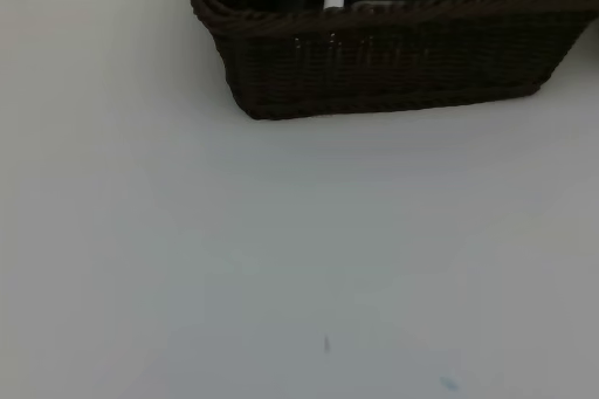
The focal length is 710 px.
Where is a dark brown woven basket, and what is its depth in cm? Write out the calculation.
Position in the image: (394, 61)
Edge pixels: (217, 46), (570, 46)
Apparent size = 570 - 217 = 353 px
Physical size: about 24.2 cm
Distance from the camera = focal length * physical size / apparent size = 710 * 24.2 / 353 = 48.7 cm
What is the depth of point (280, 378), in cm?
40.9
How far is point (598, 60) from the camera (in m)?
0.561
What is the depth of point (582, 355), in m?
0.416
